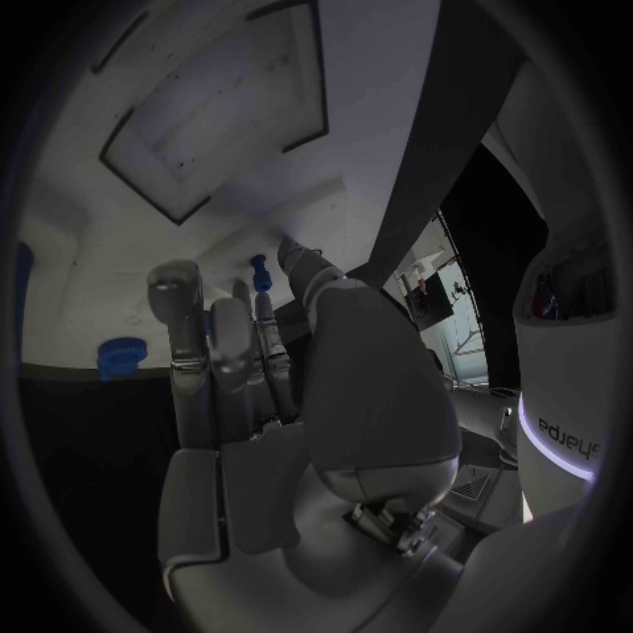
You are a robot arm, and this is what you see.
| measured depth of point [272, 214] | 3.8 inches |
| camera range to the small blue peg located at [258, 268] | 4.8 inches |
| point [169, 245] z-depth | 3.1 inches |
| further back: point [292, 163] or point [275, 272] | Point [275, 272] |
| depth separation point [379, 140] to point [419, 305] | 60.6 inches |
